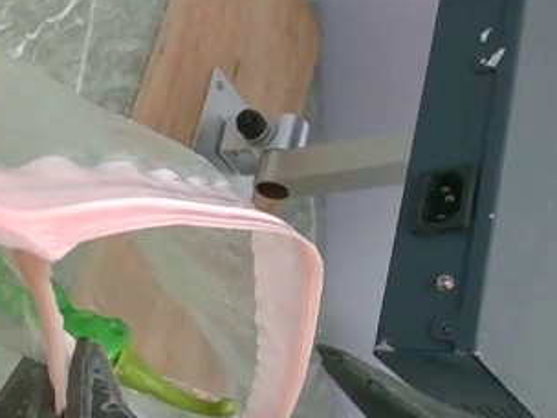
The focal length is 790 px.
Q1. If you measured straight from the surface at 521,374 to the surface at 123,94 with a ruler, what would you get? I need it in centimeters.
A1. Around 36.5 centimeters

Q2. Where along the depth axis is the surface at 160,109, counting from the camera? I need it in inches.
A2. Around 24.7 inches

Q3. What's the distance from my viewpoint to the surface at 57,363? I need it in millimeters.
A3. Around 120 millimeters

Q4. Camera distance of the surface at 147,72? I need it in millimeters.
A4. Around 620 millimeters

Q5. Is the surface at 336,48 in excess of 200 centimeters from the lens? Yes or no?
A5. No

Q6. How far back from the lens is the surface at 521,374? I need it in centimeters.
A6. Around 35.0 centimeters

